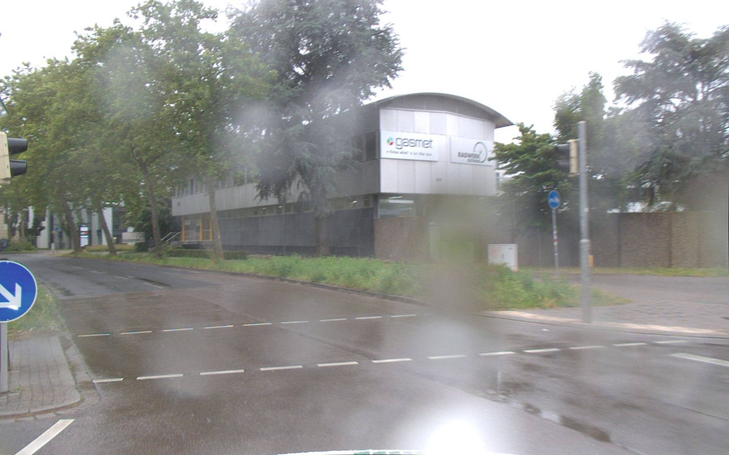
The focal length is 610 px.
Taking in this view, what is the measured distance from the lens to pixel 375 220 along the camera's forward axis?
120 ft

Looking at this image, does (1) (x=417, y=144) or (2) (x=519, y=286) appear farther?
(1) (x=417, y=144)

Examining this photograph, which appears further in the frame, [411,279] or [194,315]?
[411,279]

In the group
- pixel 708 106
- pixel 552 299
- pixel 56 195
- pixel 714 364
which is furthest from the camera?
pixel 708 106

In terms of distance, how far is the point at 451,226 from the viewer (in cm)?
3280

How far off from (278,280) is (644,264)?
16295 mm

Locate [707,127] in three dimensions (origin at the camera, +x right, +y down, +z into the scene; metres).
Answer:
(25.46, -6.97, 46.25)

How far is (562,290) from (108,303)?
32.5 feet

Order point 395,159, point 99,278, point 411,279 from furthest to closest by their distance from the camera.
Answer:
1. point 395,159
2. point 411,279
3. point 99,278

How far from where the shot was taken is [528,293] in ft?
43.5

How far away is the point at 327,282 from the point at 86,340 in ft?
38.7

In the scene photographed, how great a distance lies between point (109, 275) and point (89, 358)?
84 cm

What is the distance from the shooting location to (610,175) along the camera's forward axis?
24865 mm

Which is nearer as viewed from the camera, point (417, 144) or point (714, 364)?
point (714, 364)

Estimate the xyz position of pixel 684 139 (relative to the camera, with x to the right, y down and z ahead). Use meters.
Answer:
(23.31, -5.96, 45.54)

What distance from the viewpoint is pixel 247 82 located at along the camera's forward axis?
1035 inches

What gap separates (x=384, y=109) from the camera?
116 ft

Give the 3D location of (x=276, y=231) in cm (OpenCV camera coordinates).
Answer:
(-739, 56, 4796)

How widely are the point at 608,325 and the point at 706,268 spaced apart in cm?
1524

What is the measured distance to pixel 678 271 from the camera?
867 inches

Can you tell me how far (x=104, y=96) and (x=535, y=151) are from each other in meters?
26.1

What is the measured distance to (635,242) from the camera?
2702cm

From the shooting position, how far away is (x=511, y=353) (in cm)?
800
